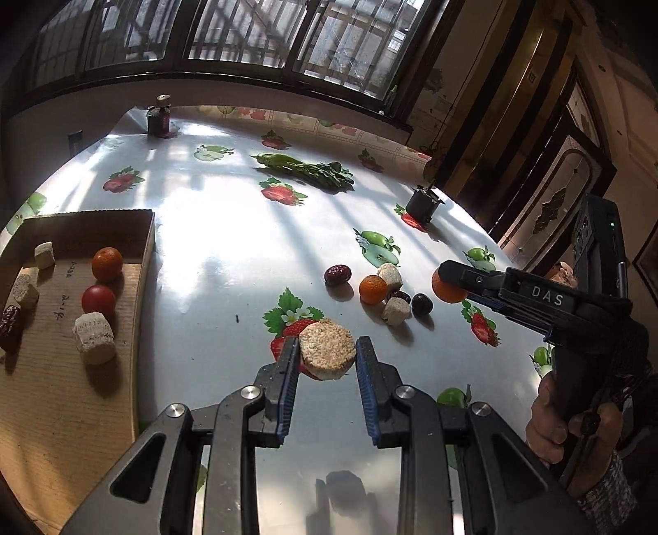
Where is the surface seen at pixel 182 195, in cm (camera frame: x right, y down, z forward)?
(-20.2, -11.3, 29.5)

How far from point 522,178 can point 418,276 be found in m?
2.46

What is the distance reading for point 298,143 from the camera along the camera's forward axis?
0.58 m

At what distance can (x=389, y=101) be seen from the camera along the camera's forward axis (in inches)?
45.70

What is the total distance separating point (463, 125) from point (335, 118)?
0.78 metres

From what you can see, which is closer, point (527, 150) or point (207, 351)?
point (207, 351)

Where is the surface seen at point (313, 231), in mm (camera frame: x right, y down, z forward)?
(-19, -60, 330)

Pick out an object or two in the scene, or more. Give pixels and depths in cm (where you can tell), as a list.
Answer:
- crumbly puck (326, 350): 11.1 cm
- box (61, 370)
- glossy tablecloth (230, 246): 26.1 cm
- barred window (230, 37)

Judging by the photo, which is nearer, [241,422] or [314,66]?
[241,422]

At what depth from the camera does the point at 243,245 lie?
0.883 ft

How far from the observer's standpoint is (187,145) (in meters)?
0.41

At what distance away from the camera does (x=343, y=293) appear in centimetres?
27.0

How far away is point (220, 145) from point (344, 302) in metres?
0.43

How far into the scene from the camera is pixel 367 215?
42.0 centimetres

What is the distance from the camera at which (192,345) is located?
173mm

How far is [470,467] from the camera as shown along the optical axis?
0.160ft

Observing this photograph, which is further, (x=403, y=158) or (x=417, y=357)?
(x=403, y=158)

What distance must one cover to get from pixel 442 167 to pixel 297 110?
36.67 inches
